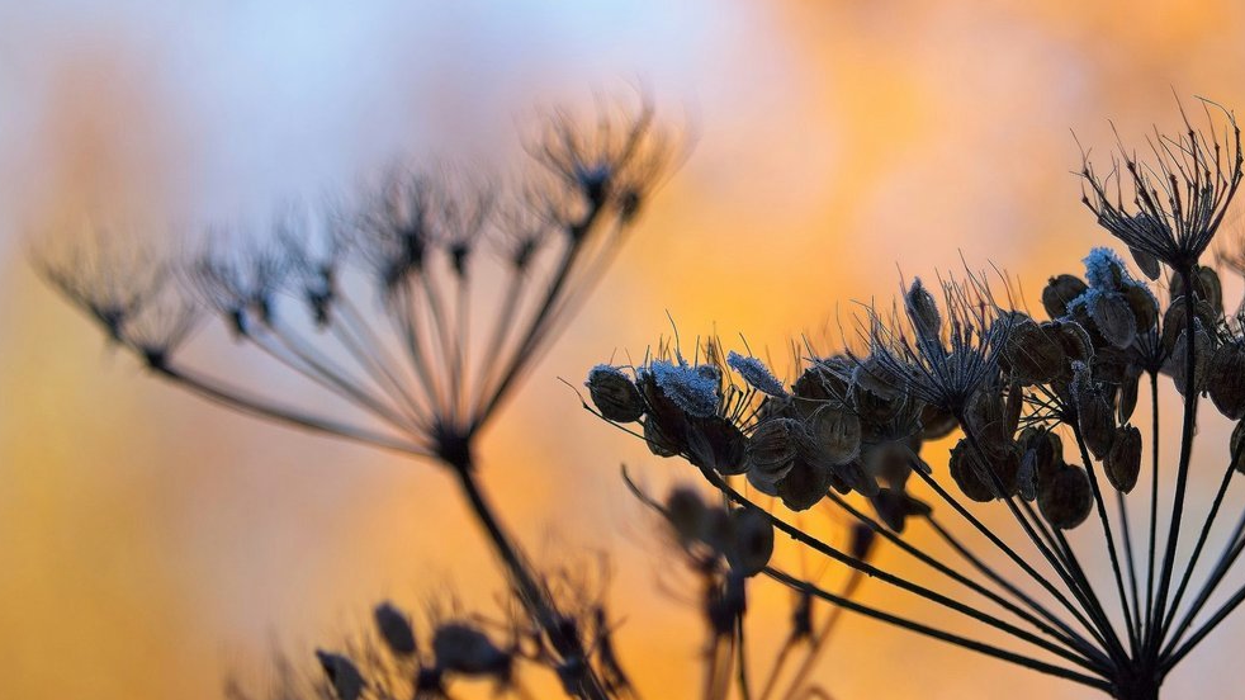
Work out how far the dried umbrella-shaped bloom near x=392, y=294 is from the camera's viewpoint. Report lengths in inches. 13.6 inches
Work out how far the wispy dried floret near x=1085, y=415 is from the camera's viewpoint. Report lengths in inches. 9.5 inches
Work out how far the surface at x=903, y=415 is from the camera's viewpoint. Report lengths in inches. 9.5 inches
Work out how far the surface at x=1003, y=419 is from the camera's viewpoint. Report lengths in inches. 9.5 inches
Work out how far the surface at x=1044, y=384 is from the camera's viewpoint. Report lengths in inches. 9.6 inches
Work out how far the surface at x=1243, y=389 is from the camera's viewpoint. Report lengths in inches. 9.6 inches
